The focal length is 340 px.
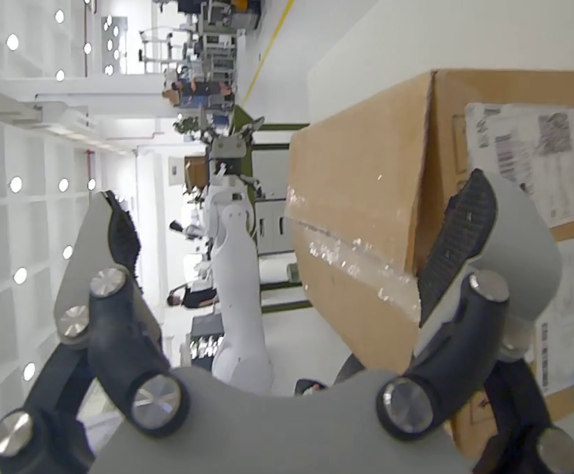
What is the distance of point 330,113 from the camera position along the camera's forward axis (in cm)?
72.5

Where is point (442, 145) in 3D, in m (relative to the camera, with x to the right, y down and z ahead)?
(0.088, -0.051, 0.180)

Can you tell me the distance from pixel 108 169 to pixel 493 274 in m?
7.799

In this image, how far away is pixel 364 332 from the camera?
328 mm

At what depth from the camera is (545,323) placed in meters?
0.215

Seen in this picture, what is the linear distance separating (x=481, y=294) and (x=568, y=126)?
20.7 centimetres

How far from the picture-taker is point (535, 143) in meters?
0.191

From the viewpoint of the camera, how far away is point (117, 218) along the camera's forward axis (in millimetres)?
106

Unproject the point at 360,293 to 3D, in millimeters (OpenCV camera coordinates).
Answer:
(69, 54, 326)

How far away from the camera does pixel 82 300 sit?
0.086 meters

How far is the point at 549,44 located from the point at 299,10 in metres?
3.067

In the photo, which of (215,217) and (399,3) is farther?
(215,217)

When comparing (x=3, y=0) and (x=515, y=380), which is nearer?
(x=515, y=380)

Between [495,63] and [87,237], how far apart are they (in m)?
0.373

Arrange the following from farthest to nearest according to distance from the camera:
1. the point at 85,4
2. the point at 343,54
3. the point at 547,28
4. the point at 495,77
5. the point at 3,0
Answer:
the point at 85,4 → the point at 3,0 → the point at 343,54 → the point at 547,28 → the point at 495,77

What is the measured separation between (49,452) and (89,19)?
7877 mm

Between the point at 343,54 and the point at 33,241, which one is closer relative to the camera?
the point at 343,54

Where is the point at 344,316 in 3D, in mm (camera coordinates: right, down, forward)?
(61, 86, 377)

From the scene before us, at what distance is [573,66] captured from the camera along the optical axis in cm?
22.4

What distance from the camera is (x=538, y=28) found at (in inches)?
9.54

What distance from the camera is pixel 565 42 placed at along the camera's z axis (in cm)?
22.5

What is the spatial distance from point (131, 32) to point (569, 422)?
7.508 metres

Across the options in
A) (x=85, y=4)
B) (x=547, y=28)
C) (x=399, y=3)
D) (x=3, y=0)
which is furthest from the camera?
(x=85, y=4)
